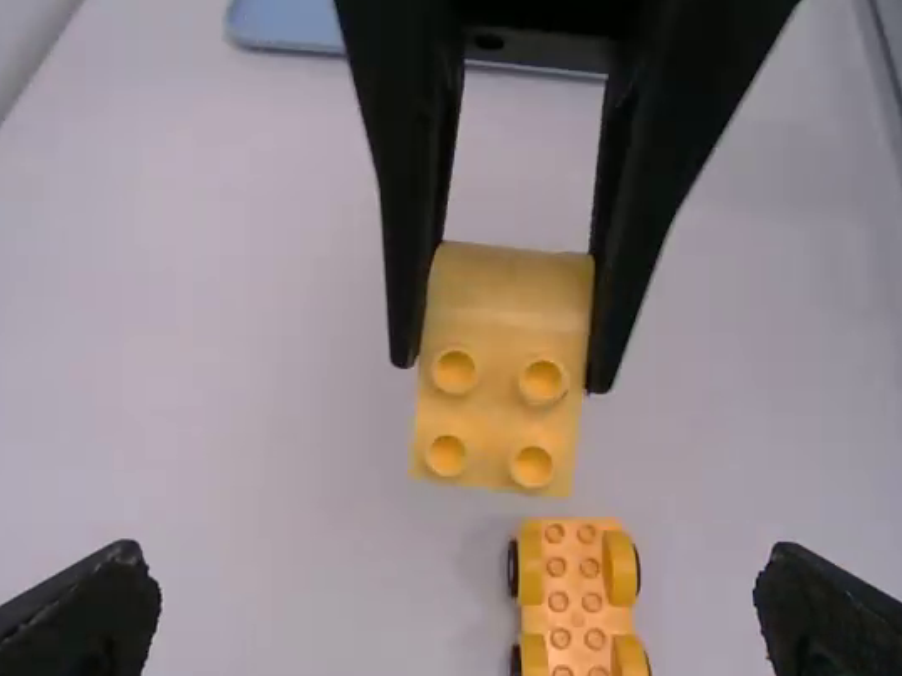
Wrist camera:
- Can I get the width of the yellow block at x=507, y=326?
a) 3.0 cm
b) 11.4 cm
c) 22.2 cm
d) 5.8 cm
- a)
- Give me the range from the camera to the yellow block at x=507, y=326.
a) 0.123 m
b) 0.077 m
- a)
